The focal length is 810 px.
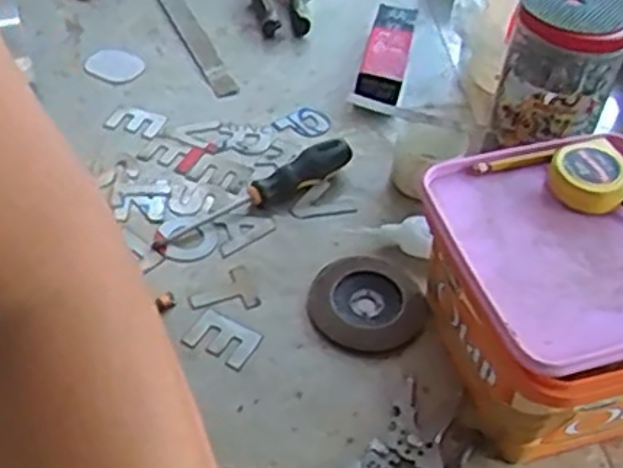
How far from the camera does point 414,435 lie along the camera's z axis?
58.2 centimetres

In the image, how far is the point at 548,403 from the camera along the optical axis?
0.506 metres

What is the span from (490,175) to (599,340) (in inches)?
6.28

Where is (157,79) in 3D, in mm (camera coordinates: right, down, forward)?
(-166, -167, 881)

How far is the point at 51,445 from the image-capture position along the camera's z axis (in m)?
0.229

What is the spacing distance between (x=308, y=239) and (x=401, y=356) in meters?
0.141

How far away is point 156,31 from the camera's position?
93.0 centimetres

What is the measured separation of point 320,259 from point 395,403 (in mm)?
149

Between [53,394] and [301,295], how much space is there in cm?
44.8

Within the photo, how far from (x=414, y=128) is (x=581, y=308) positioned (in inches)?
12.31

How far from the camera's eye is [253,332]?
649mm

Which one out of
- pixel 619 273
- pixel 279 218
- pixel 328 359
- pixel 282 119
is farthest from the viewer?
pixel 282 119

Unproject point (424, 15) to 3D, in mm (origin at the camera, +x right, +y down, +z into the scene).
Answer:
(131, -254, 938)

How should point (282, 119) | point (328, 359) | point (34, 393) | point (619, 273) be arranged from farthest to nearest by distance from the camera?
1. point (282, 119)
2. point (328, 359)
3. point (619, 273)
4. point (34, 393)

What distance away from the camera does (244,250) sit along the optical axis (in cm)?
70.6

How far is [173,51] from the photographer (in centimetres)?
89.8

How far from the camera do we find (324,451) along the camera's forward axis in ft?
1.900

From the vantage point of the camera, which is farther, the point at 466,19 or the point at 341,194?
the point at 466,19

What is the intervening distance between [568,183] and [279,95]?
1.164ft

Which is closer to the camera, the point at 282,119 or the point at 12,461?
the point at 12,461

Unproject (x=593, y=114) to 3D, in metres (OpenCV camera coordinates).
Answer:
(0.267, -0.114, 0.764)

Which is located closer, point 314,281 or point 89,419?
point 89,419

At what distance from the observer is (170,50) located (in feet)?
2.957
